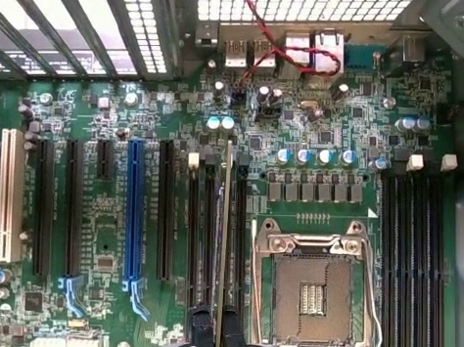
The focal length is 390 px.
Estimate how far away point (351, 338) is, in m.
0.243
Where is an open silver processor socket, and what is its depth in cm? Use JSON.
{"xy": [313, 296], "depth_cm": 24.6}
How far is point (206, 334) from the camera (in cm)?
13.1
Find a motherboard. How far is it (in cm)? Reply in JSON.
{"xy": [106, 258], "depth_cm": 25.5}
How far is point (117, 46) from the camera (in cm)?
21.5
